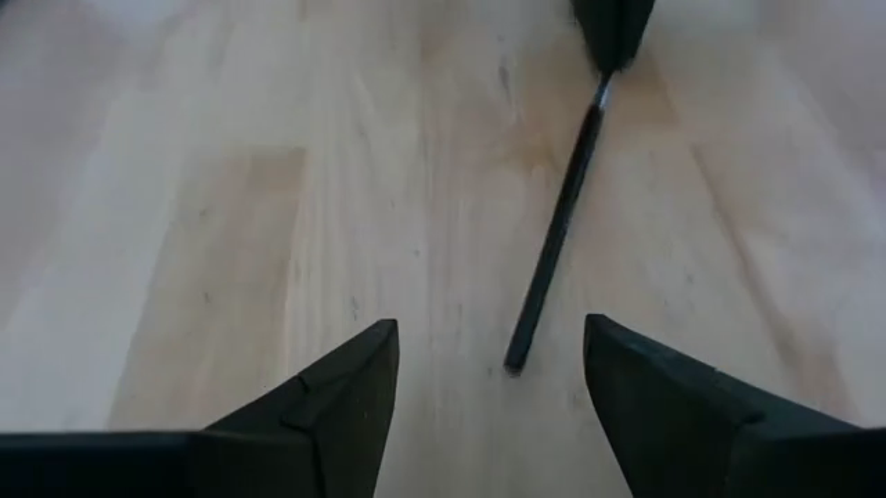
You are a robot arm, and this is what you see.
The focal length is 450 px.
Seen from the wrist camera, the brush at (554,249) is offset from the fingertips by 0.024 meters to the right.
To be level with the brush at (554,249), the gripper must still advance 0.039 meters.
